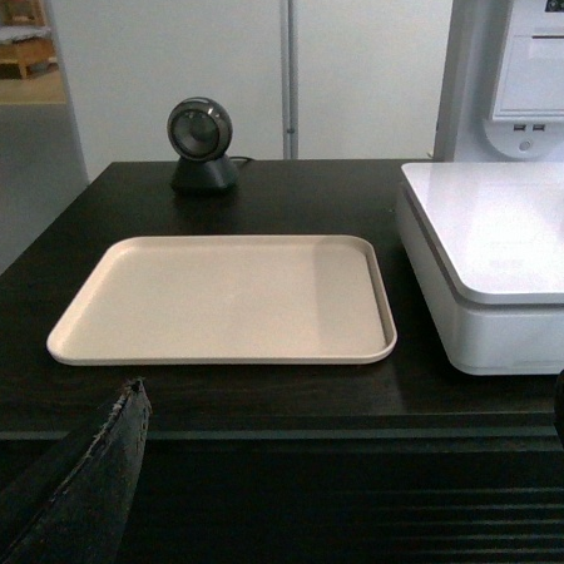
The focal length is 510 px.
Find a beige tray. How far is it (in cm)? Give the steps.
Position in the image: (173, 300)
Opposite edges: (72, 301), (386, 298)
Size in pixels = √((386 − 72)² + (301 − 298)²) = 314 px
Real size ≈ 30.4 cm
Depth = focal length × real size ÷ size in pixels = 510 × 30.4 ÷ 314 = 49.4 cm
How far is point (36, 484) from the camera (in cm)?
7.1
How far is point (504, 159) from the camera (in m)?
0.664
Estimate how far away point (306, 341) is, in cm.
44.7
